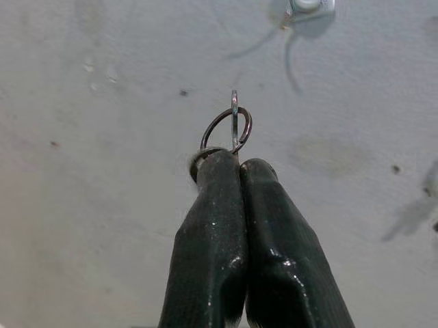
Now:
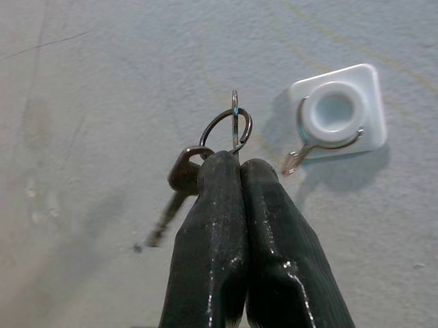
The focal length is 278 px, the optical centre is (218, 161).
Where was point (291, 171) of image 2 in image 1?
[285, 28]
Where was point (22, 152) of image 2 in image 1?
[77, 35]
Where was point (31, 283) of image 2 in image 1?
[96, 134]
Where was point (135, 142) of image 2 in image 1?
[181, 20]
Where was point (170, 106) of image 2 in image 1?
out of view
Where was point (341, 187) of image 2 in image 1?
[311, 36]
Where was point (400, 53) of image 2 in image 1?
out of view
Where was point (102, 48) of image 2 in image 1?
out of view
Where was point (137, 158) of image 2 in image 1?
[182, 31]
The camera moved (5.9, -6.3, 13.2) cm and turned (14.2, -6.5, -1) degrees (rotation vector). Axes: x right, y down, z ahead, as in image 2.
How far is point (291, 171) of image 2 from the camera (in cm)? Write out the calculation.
Match in image 1: (285, 28)
Lens distortion: small
Corrected for the turn = (285, 28) rotated by (-14.2, 6.5, 1) degrees = (314, 104)
Shift in y = 104 - 171 = -67 px
Pixels from centre = 104 - 161 = -57 px
Depth = (focal length * move down - pixels from centre * move ahead) / shift = (278 * (-6.3) - (-57) * 13.2) / (-67) = (-1751.4 - (-752.4)) / (-67) = -999 / (-67) = 14.9 cm
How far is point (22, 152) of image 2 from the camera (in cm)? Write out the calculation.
Match in image 1: (77, 35)
Lens distortion: small
Corrected for the turn = (77, 35) rotated by (-14.2, 6.5, 1) degrees = (125, 113)
Shift in x = 125 - 22 = 103 px
Pixels from centre = 125 - 218 = -93 px
Depth = (focal length * move right - pixels from centre * move ahead) / shift = (278 * 5.9 - (-93) * 13.2) / 103 = (1640.2 - (-1227.6)) / 103 = 2867.8 / 103 = 27.8 cm
